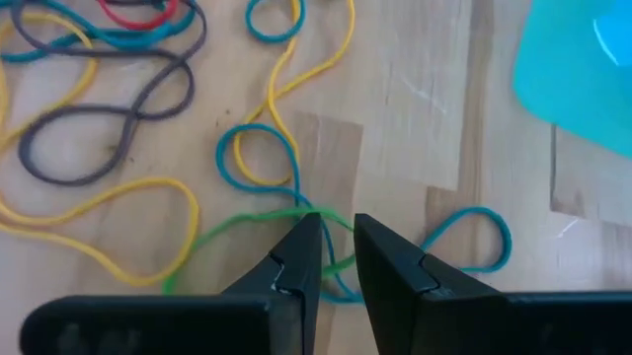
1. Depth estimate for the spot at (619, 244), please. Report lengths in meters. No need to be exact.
0.14m
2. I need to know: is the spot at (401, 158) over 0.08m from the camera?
Yep
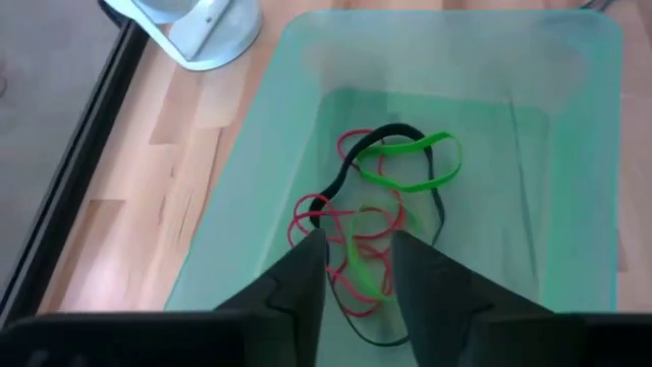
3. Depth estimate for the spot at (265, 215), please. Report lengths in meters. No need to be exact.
0.24m
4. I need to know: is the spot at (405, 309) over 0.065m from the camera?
Yep
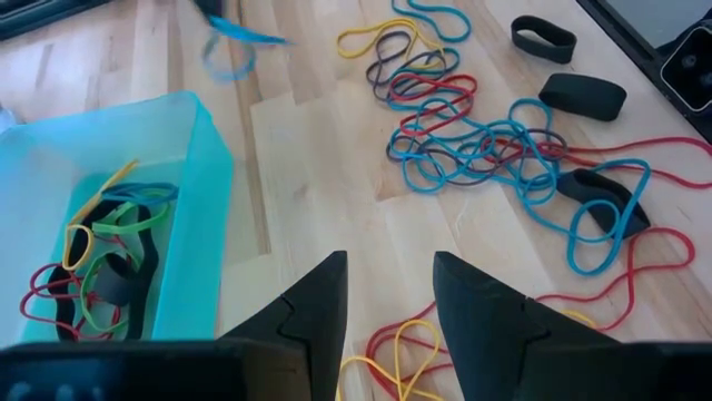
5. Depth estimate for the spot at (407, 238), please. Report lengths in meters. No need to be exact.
0.26m
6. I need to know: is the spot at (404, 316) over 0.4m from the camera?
Nope
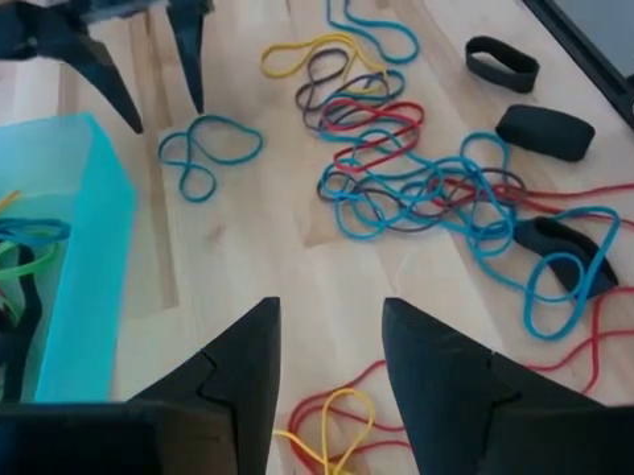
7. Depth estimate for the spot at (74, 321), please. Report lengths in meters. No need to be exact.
0.22m
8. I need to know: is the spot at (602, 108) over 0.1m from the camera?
Yep
